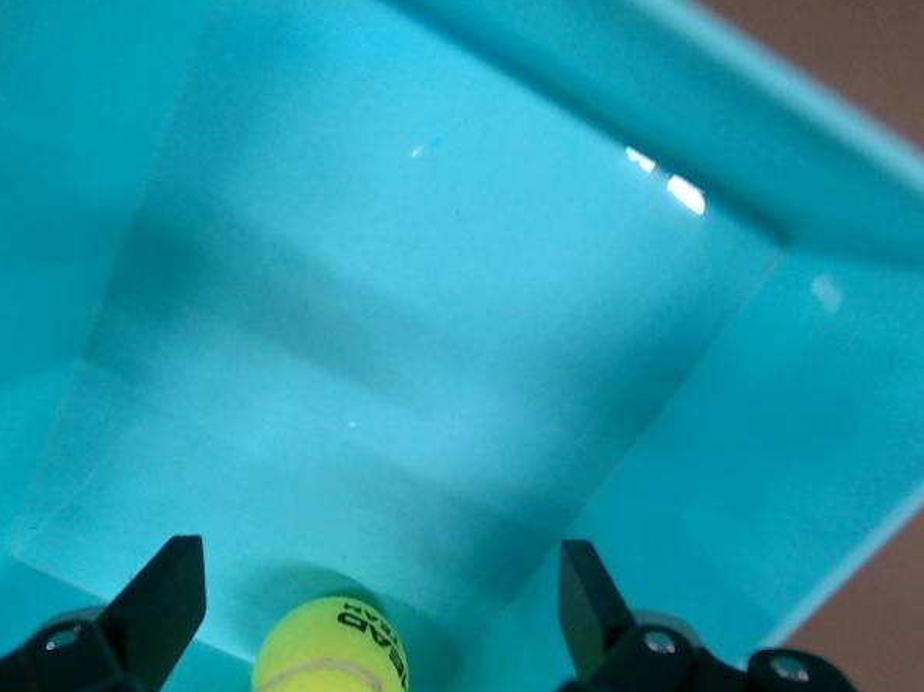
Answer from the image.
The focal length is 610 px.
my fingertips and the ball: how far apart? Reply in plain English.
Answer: The ball sits 10.1 cm from the gripper's fingertips.
